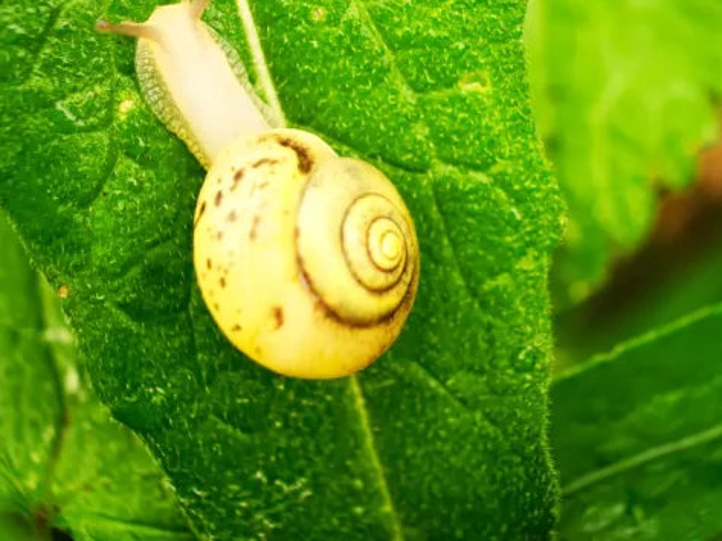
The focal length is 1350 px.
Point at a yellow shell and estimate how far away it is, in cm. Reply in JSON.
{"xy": [304, 254], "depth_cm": 8.1}
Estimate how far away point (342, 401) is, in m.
0.084
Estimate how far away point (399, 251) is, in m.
0.078
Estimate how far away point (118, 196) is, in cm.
7.9
